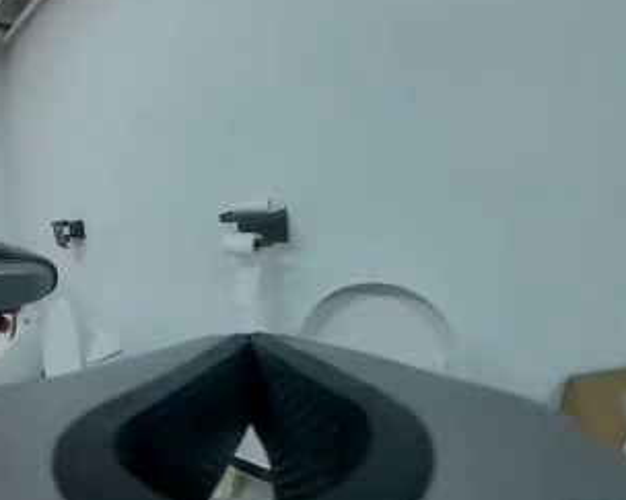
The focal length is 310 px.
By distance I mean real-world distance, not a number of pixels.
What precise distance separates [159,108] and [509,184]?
1066 mm

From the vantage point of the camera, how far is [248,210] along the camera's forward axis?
805 mm

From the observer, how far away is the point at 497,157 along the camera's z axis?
627mm

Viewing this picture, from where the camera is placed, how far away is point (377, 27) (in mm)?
623

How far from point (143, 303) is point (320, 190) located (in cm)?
92.5

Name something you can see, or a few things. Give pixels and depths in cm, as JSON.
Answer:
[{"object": "lid", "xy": [375, 313], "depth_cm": 64.4}]

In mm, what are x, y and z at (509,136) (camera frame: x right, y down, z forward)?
(432, -221, 605)

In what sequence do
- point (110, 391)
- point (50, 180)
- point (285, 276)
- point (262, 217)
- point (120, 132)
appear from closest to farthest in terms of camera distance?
point (110, 391) → point (262, 217) → point (285, 276) → point (120, 132) → point (50, 180)

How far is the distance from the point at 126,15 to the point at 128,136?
1.720 feet

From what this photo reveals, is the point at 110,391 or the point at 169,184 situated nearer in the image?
the point at 110,391

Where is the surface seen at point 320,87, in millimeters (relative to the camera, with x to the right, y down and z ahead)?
(30, -405, 714)

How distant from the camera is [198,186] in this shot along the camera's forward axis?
36.70 inches

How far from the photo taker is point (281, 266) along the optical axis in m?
0.90

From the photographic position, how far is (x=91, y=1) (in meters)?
0.91

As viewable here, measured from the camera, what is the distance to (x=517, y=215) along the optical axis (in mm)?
645

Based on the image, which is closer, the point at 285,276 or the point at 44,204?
the point at 285,276

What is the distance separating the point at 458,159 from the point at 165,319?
114.2 cm

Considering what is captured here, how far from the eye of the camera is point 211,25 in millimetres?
761
